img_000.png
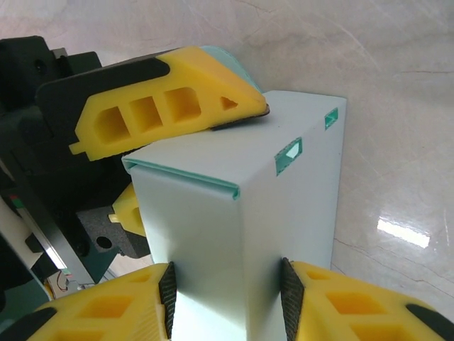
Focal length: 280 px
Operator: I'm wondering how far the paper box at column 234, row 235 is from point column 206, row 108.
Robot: Around 4.4 cm.
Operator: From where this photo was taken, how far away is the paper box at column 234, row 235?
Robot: Depth: 6.9 cm.
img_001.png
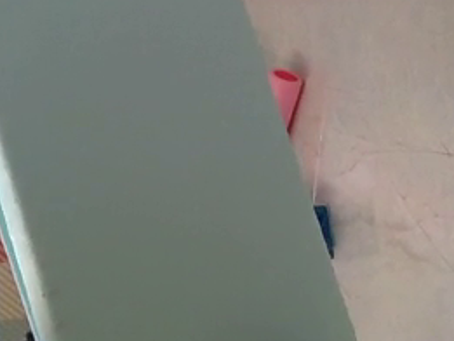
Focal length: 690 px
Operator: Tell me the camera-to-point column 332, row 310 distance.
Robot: It's 10.2 cm away.
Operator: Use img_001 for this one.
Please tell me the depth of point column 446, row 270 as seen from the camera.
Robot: About 31.7 cm.
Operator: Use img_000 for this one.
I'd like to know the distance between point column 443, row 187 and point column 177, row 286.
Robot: 12.0 cm or so.
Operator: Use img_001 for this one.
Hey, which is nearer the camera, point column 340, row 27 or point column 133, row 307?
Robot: Point column 133, row 307.
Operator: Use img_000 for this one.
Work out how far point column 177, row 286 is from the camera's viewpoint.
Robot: Its depth is about 9.3 cm.
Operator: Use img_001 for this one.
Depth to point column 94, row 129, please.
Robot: About 9.1 cm.
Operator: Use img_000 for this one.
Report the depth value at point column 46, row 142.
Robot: Close to 8.8 cm.
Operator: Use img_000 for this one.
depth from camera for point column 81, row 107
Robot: Point column 81, row 107 sits about 8.5 cm away.
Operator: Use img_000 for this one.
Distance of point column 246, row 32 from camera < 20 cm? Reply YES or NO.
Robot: YES
